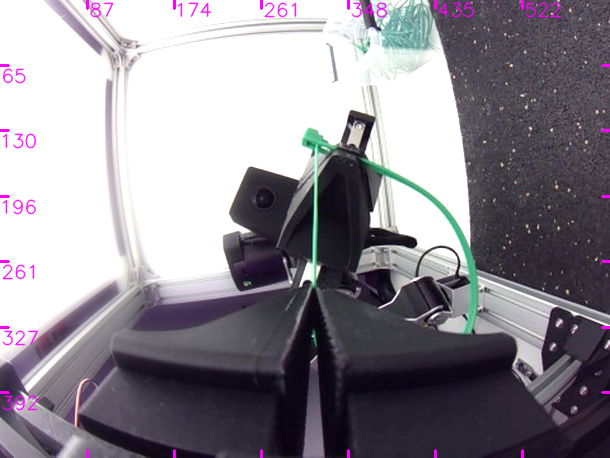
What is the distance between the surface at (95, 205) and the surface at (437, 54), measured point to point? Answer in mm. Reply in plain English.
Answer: About 867 mm apart.
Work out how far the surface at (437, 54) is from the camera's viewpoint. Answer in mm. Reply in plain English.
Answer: Roughly 455 mm from the viewpoint.
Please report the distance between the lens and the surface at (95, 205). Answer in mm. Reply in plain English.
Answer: The surface at (95, 205) sits about 601 mm away.
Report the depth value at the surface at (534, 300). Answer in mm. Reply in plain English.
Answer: Its depth is about 317 mm.
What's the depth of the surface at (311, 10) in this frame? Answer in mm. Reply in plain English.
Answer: 678 mm.
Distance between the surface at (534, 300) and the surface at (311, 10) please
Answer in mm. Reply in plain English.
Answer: That's roughly 896 mm.
